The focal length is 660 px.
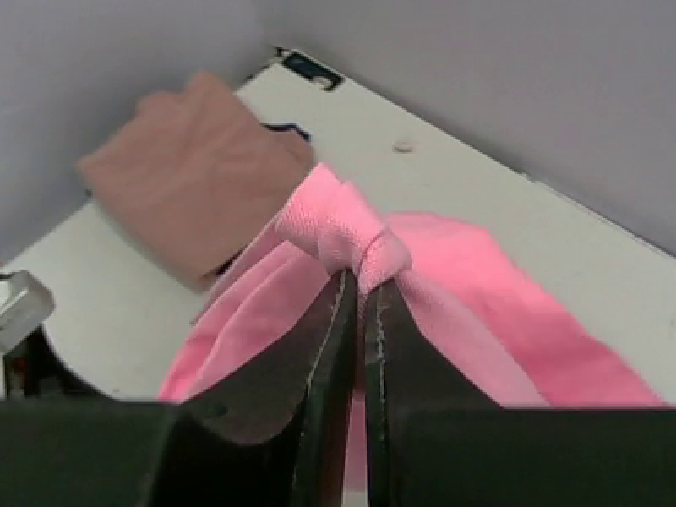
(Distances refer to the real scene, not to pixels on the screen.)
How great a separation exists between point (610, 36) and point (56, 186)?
0.71 metres

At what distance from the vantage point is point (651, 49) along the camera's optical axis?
537 millimetres

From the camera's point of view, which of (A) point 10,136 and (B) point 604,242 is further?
(A) point 10,136

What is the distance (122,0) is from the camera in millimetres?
817

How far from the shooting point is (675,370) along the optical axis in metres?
0.63

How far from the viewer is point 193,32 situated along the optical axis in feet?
3.01

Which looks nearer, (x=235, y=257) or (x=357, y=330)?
(x=357, y=330)

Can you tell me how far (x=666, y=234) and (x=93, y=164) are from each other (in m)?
0.66

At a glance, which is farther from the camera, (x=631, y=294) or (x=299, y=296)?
(x=631, y=294)

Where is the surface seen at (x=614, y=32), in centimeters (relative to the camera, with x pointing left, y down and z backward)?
(-24.3, -19.4, -55.4)

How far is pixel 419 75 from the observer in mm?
811

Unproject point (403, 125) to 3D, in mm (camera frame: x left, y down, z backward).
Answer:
(-87, -169, -866)

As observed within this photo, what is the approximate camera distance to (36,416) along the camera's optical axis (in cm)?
3.6

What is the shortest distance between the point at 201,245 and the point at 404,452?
0.74m

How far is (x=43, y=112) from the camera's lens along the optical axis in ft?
2.72

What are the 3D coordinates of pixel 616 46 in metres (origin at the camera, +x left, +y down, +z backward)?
(-0.248, -0.185, -0.562)

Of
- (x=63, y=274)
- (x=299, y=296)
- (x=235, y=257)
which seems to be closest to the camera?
(x=299, y=296)

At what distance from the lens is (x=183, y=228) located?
2.519 ft

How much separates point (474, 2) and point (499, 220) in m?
0.25

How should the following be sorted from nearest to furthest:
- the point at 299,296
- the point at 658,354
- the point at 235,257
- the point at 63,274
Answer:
the point at 299,296 < the point at 658,354 < the point at 235,257 < the point at 63,274

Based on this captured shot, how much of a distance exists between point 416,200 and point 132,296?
351mm

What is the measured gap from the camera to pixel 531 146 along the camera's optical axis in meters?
0.75

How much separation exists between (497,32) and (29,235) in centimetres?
65.9
